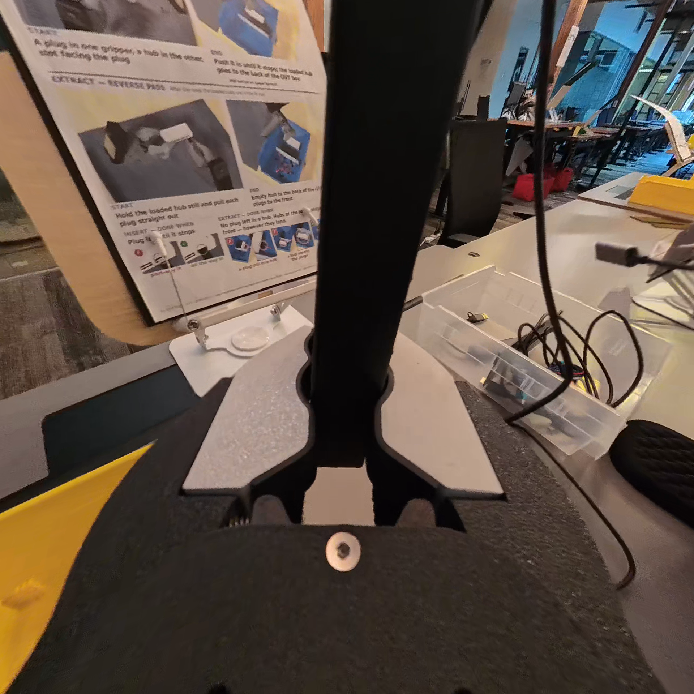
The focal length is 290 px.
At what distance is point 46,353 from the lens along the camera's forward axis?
1423mm

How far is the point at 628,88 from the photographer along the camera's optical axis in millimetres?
4586

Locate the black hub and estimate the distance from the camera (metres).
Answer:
[379,188], 0.053 metres

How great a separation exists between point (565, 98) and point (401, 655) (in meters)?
6.68

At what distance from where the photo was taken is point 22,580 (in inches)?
9.05

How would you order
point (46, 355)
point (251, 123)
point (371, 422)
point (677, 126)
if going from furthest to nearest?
point (677, 126) > point (46, 355) > point (251, 123) > point (371, 422)

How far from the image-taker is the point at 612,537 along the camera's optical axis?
309 millimetres

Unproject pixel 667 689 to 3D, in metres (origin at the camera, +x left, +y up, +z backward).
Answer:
(-0.252, -0.269, -0.229)

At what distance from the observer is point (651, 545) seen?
1.000 feet

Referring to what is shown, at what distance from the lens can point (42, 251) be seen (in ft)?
7.18

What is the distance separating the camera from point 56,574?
0.810ft

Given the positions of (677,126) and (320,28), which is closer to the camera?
(677,126)

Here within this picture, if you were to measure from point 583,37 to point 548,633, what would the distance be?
7.84m

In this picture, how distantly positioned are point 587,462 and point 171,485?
0.48 m

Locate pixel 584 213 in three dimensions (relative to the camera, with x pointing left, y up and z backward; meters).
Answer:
(-1.110, 0.626, -1.362)

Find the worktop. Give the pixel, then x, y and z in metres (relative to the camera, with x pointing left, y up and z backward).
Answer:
[563, 240], at (-0.788, 0.388, -1.060)

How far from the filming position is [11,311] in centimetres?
165.9

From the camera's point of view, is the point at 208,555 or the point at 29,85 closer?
the point at 208,555

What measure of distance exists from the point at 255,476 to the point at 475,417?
59 mm
